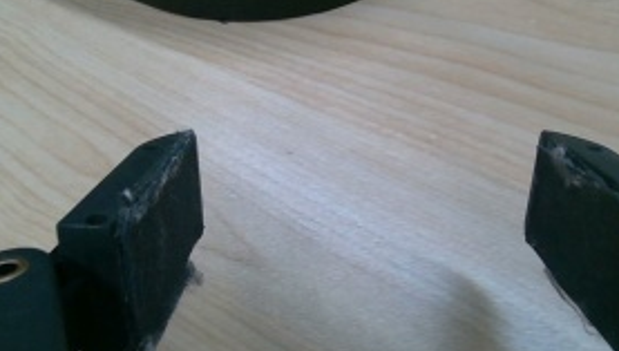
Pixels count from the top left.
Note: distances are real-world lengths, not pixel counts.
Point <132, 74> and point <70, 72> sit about two centimetres from each other.
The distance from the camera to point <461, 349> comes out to eleven centimetres.
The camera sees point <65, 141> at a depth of fourteen centimetres.
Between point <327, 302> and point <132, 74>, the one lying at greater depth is point <132, 74>.
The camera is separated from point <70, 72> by sixteen centimetres.
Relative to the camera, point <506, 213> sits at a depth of thirteen centimetres.
